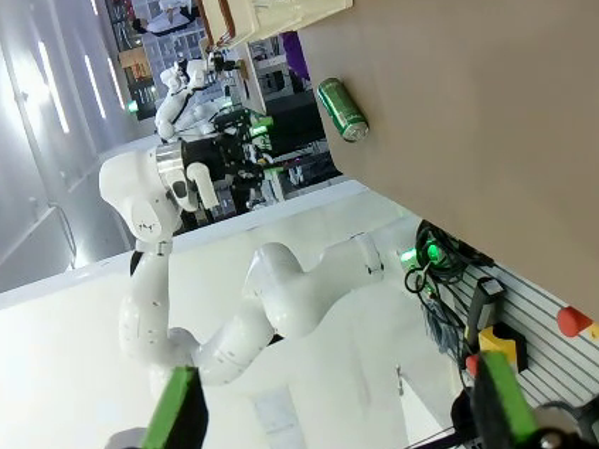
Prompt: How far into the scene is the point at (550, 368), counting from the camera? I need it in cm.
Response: around 75.6 cm

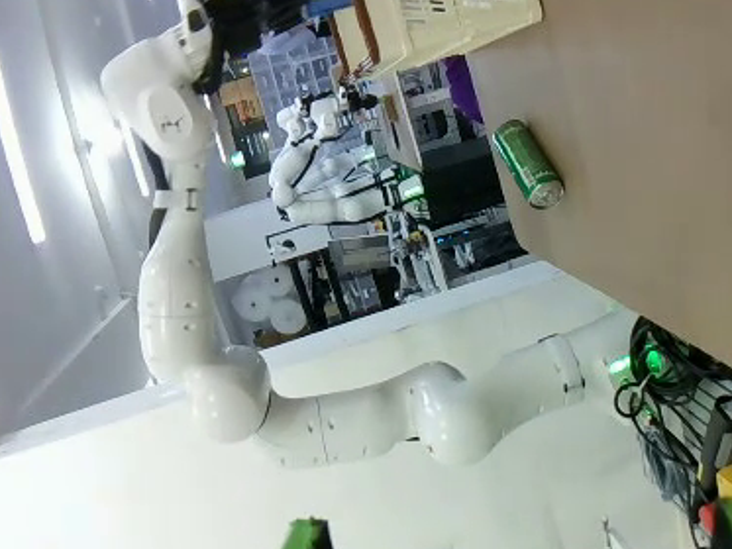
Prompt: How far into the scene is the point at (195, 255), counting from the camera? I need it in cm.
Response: around 96.6 cm

